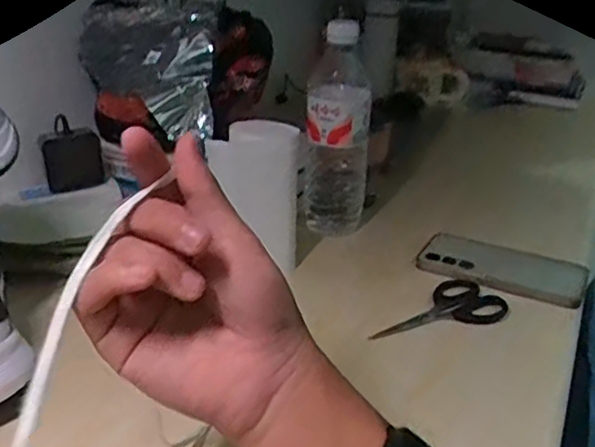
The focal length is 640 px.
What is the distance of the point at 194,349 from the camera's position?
0.920 ft

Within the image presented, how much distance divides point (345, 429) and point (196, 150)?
14.1cm

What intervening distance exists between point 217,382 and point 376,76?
3.572 feet

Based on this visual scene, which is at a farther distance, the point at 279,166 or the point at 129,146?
the point at 279,166

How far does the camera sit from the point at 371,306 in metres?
0.60

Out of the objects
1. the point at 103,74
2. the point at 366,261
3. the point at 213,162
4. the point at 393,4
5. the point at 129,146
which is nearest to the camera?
the point at 129,146

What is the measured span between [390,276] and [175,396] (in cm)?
38.8

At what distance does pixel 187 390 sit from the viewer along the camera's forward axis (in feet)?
0.91

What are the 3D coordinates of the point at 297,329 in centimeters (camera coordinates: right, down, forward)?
(0.0, 5.0, 29.9)

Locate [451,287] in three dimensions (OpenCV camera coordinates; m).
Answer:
(0.143, 0.059, 0.587)

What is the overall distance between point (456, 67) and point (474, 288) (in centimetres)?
84.3

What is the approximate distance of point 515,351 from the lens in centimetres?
53.0

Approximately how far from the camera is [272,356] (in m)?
0.28

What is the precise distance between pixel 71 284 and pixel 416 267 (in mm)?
442

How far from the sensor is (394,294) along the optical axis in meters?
0.61

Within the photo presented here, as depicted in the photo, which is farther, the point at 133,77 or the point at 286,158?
the point at 133,77

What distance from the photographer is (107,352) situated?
0.28m

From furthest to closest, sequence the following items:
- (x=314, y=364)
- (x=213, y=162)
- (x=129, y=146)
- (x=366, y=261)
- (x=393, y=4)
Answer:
(x=393, y=4), (x=366, y=261), (x=213, y=162), (x=314, y=364), (x=129, y=146)

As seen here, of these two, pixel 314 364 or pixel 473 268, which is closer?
pixel 314 364

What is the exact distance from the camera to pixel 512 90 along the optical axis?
1.16 meters

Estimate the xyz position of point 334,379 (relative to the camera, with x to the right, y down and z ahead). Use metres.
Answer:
(0.018, 0.074, 0.302)

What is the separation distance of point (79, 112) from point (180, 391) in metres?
0.56

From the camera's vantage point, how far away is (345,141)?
66.5 cm
